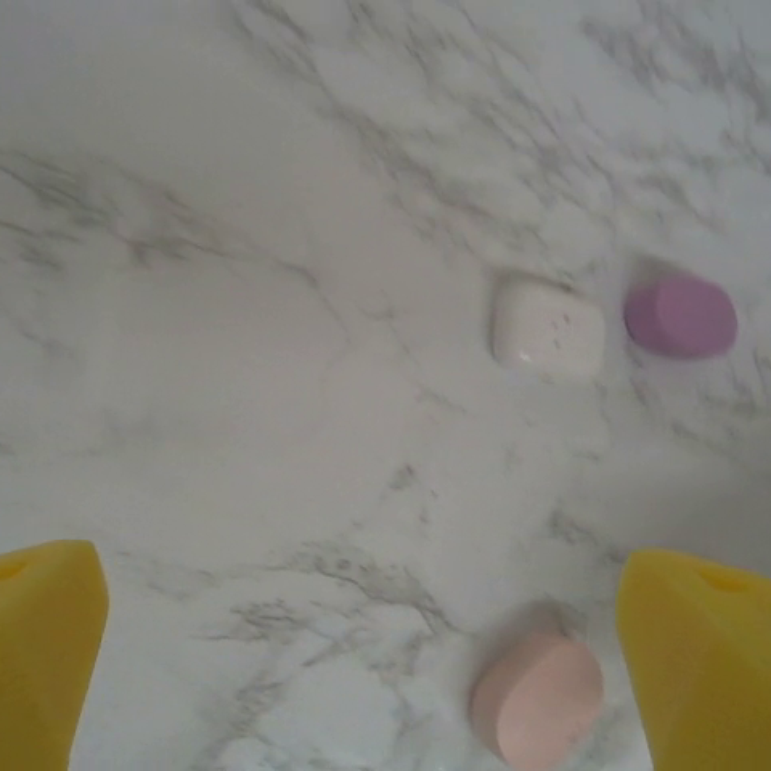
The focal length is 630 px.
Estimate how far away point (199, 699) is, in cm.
22.9
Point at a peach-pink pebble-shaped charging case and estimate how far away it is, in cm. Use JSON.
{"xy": [538, 694], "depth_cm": 25.7}
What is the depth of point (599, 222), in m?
0.334
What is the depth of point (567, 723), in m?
0.260
